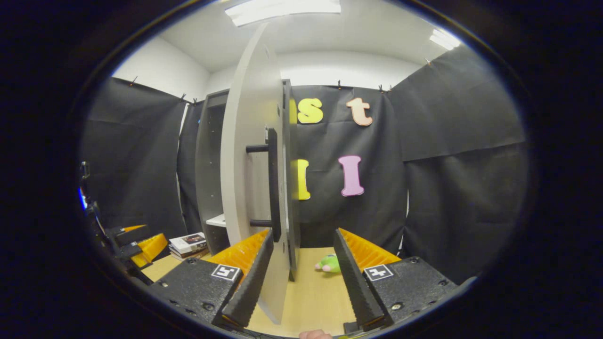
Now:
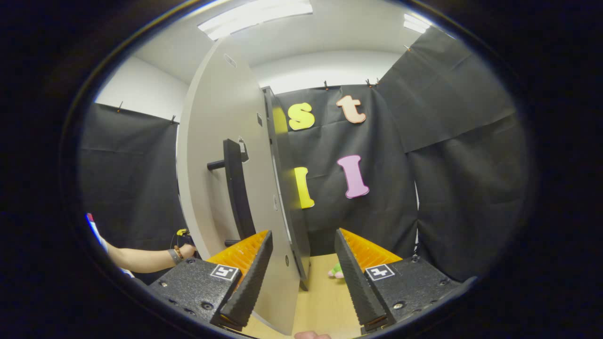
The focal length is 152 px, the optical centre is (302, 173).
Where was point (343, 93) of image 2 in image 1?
[354, 95]
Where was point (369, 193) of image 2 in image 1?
[363, 194]
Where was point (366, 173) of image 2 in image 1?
[364, 174]
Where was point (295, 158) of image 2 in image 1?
[299, 150]
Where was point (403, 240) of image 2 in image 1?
[388, 244]
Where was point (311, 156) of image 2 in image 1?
[314, 150]
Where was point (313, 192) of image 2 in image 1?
[310, 185]
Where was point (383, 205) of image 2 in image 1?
[375, 207]
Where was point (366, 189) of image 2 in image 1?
[361, 190]
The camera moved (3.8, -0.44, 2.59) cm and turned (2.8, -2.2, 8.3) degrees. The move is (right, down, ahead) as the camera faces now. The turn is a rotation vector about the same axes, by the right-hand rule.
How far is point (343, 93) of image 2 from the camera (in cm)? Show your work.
Same point in image 1: (354, 95)
Lens distortion: too large to triangulate
Depth by eye ≈ 100.6 cm
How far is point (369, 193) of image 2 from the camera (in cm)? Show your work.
Same point in image 1: (363, 194)
Lens distortion: small
Without the rotation = (363, 194) rotated by (-2.8, 2.2, -8.3) degrees = (373, 192)
Shift in x = 373 - 369 = 4 px, too small to triangulate
Depth by eye ≈ 91.4 cm
